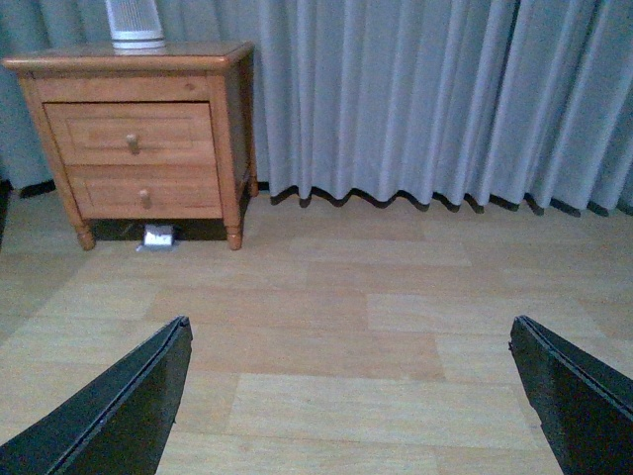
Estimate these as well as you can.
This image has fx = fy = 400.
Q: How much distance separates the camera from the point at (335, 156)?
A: 127.3 centimetres.
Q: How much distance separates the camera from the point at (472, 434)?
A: 64.7 centimetres.
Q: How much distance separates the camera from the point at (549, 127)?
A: 119.1 centimetres.
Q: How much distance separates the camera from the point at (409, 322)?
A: 88.1 centimetres.
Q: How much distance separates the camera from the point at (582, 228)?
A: 123.0 centimetres.
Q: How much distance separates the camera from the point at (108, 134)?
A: 90.8 centimetres.
